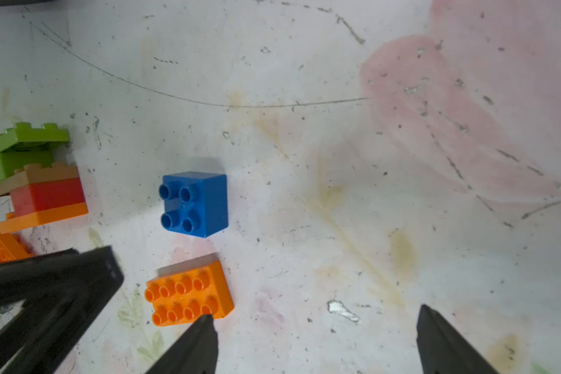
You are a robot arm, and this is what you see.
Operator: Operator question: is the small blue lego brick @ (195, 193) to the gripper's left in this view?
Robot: Yep
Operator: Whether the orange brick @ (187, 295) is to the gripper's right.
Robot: Nope
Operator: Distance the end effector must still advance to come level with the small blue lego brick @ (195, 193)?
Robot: Approx. 6.5 cm
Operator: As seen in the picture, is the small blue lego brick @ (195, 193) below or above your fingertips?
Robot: Above
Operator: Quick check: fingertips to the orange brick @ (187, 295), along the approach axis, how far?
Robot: Approx. 6.2 cm
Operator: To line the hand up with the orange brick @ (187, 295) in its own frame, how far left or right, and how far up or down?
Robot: Left 8.5 cm and down 5.7 cm
